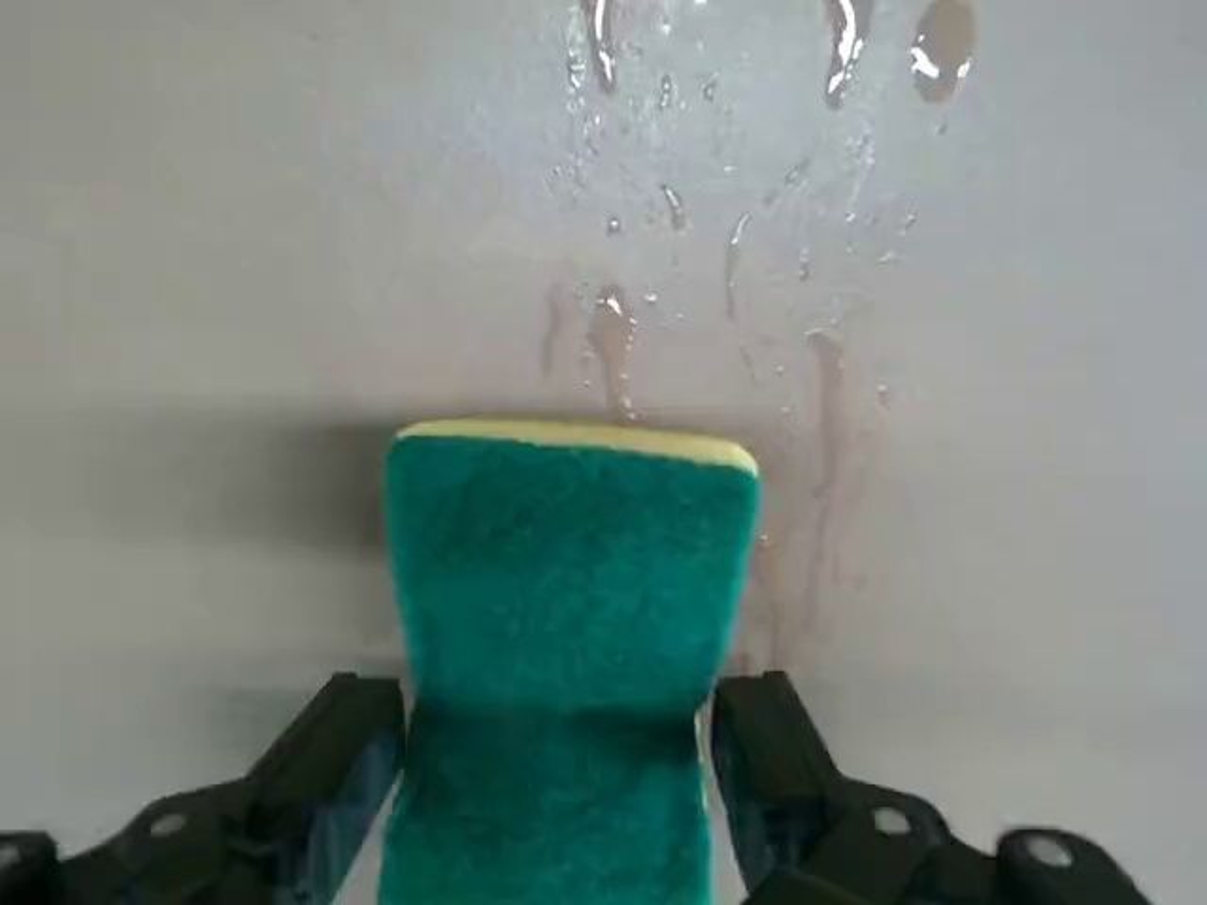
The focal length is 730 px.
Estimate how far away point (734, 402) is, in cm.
15.6
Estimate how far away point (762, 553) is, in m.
0.164
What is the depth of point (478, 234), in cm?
14.8
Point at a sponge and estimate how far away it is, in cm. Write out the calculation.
Position in the image: (568, 557)
Edges: (411, 662), (716, 666)
Span in the image = √((716 − 411)² + (666 − 662)²) = 305 px
Real span ≈ 5.9 cm
Depth = focal length × real span / span in the image = 730 × 5.9 / 305 = 14.1 cm
